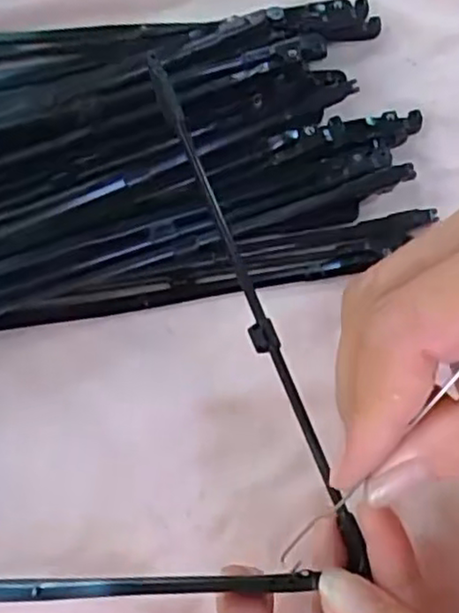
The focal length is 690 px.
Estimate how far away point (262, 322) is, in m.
0.201
